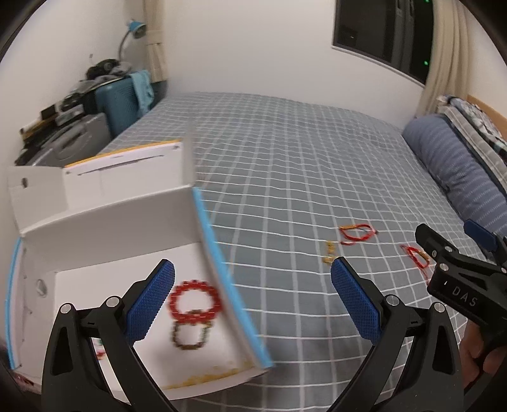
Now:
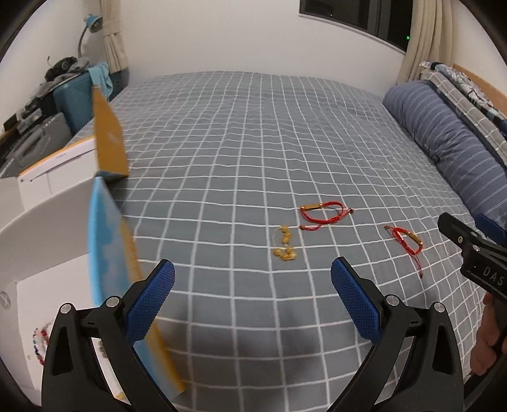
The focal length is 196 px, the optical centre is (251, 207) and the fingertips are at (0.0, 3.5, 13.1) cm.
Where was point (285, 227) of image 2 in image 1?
[329, 242]
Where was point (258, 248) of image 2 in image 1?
[311, 256]
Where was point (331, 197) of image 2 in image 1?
[361, 221]
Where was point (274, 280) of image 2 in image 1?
[325, 280]
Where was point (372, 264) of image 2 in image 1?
[391, 273]
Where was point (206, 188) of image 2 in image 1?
[265, 206]
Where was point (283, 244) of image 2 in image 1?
[329, 254]
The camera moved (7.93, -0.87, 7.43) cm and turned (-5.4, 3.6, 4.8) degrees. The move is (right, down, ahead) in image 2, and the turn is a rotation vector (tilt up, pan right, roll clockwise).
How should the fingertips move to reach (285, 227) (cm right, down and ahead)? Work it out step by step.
Same point in image 1: (329, 242)
Lens distortion: too large to triangulate
Depth by eye ≈ 27.8 cm
Right of the camera = (x − centre x) × depth / focal length = (285 − 251) × 27.8 / 196 = 4.8 cm
Down from the camera = (y − centre y) × depth / focal length = (227 − 207) × 27.8 / 196 = 2.8 cm
Offset = (right, down, depth) − fingertips = (4.8, 2.8, 27.8) − (0.0, 3.5, 13.1) = (4.8, -0.7, 14.7) cm
Is that point where the fingertips would close? no
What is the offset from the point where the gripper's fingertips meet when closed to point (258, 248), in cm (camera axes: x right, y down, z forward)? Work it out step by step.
Same point in image 1: (311, 256)
Lens distortion: too large to triangulate
Depth by eye ≈ 25.3 cm
Right of the camera = (x − centre x) × depth / focal length = (258 − 251) × 25.3 / 196 = 0.9 cm
Down from the camera = (y − centre y) × depth / focal length = (248 − 207) × 25.3 / 196 = 5.3 cm
Offset = (right, down, depth) − fingertips = (0.9, 5.3, 25.3) − (0.0, 3.5, 13.1) = (0.9, 1.8, 12.2) cm
Is that point where the fingertips would close? no
